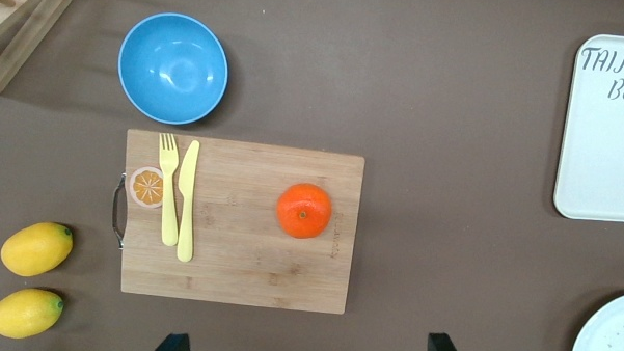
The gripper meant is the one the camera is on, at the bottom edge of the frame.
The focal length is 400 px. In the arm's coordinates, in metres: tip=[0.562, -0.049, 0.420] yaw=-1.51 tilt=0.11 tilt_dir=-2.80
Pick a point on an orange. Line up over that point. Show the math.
Orange: pixel (303, 206)
Spot straight below the gripper: (319, 179)
Gap right in the picture ≈ -0.021 m
Gap up in the picture ≈ -0.025 m
Picture right, in the arm's axes = (cos(yaw), sin(yaw)) = (cos(-1.51), sin(-1.51)) = (0.061, -0.998)
Picture up, in the arm's axes = (-sin(yaw), cos(yaw)) = (0.998, 0.061)
Move = gap right · picture right + gap up · picture up = -0.021 · (0.061, -0.998) + (-0.025) · (0.998, 0.061) = (-0.026, 0.019) m
New position = tip + move = (0.562, -0.049) + (-0.026, 0.019) = (0.536, -0.030) m
Length of the move = √((-0.026)² + 0.019²) = 0.032 m
Lined up before moving (within 0.02 m)? 0.032 ≥ 0.02, so no
